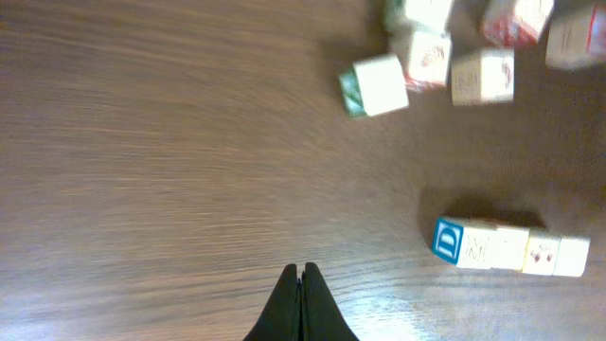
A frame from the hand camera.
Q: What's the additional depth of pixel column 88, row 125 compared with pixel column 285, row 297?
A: 11.6 cm
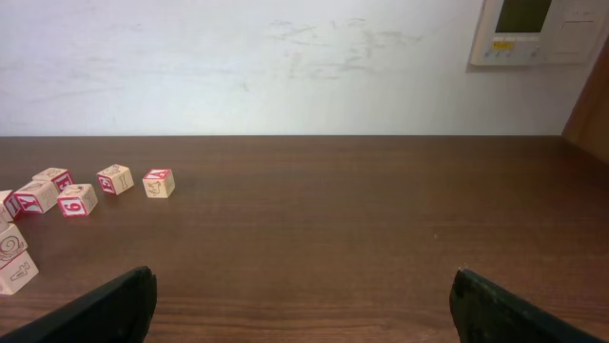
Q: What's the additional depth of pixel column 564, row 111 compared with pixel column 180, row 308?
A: 33.9 cm
